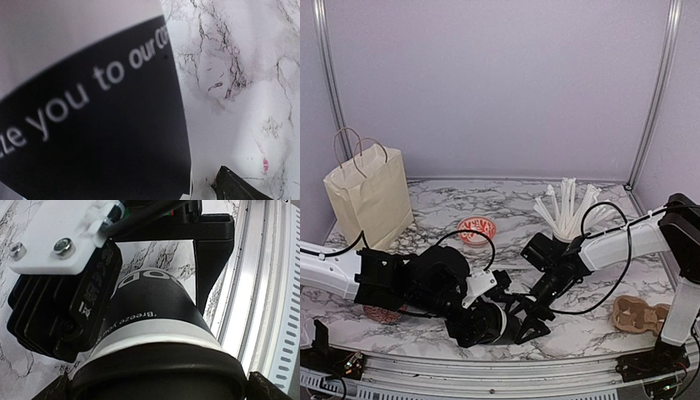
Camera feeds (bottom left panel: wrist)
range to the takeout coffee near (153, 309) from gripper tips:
38mm
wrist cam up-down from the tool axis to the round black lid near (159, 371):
up: 31mm
